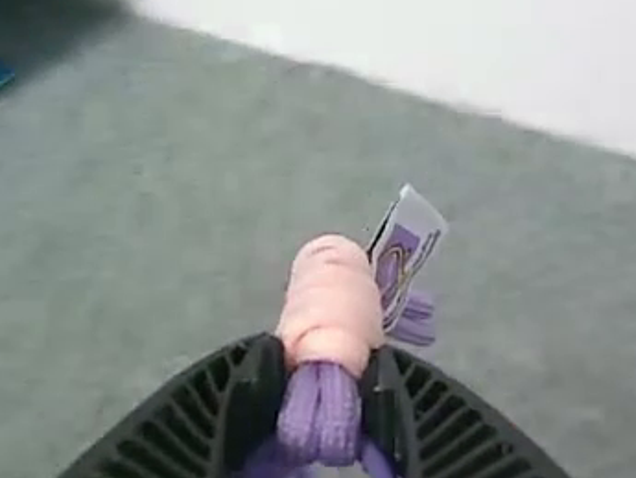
Does the surface at 590,244 fall at a range of less than 70 cm from the camera? (Y/N) Y
Depth estimate for the surface at 111,298, please. [centimetres] ~40.3 cm
What's the camera's distance to the surface at 157,8? [centimetres] ~51.5 cm
What is the distance between the camera and the surface at 104,130? [centimetres] ~47.8 cm
